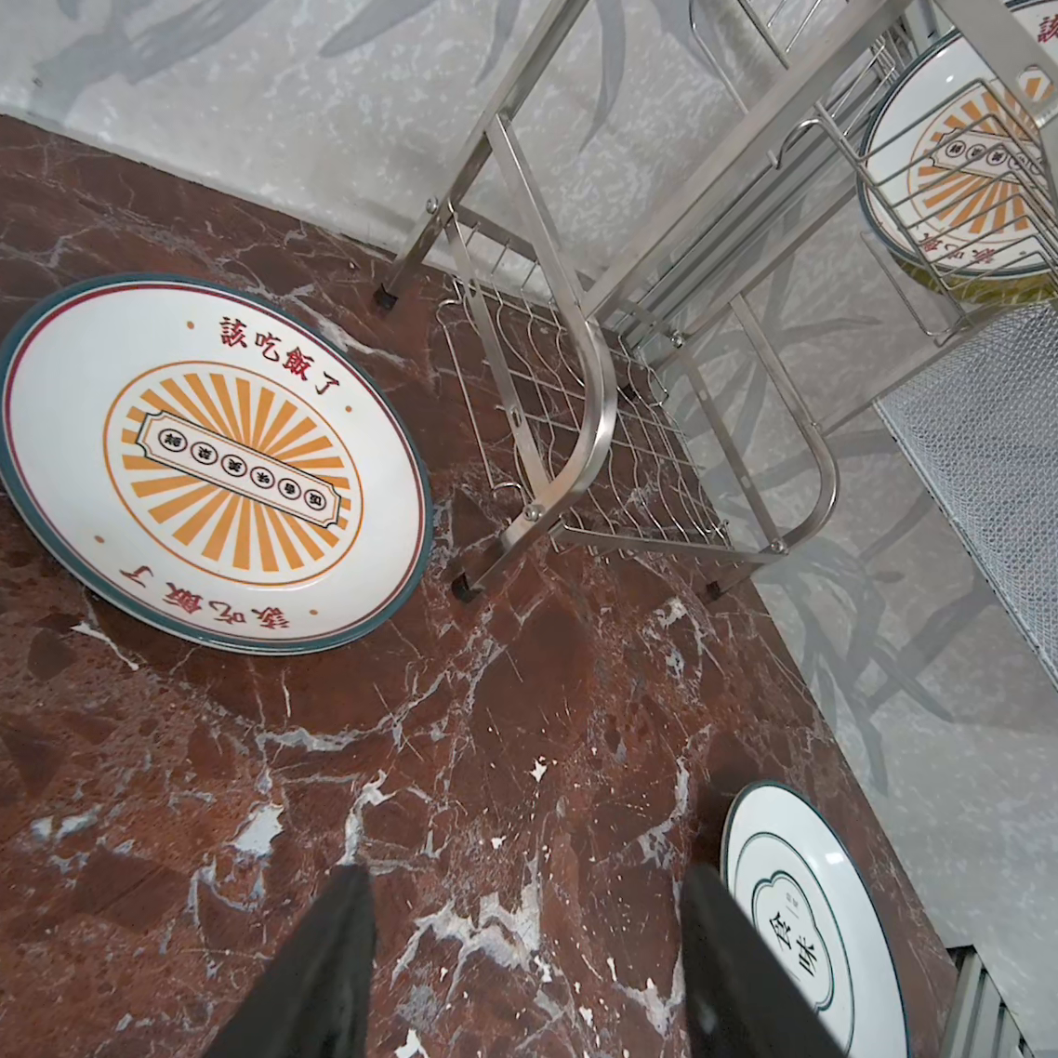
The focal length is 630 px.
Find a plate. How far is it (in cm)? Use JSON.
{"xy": [796, 888], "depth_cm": 46.1}
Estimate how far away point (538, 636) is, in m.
0.416
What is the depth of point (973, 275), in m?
0.400
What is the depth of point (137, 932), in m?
0.211
